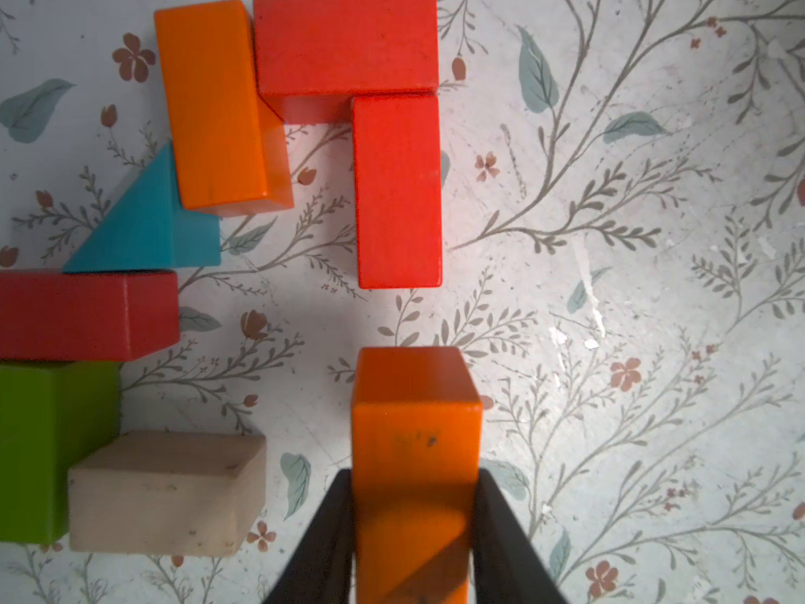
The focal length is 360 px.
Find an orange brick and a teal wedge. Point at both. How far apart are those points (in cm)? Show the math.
Orange brick: at (213, 104), depth ~ 11.7 cm
Teal wedge: at (143, 229), depth ~ 11.9 cm
Offset across the image ~ 4.5 cm
Depth offset = 11.9 - 11.7 = 0.2 cm
Total distance = sqrt(offset across the image**2 + depth offset**2) = sqrt(4.5**2 + 0.2**2) = 4.5 cm
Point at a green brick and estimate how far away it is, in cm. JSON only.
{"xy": [26, 445], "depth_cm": 12.3}
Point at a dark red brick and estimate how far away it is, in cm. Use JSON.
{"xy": [61, 315], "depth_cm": 12.1}
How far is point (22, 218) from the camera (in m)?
0.15
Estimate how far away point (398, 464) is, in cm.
8.2
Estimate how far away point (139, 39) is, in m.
0.14
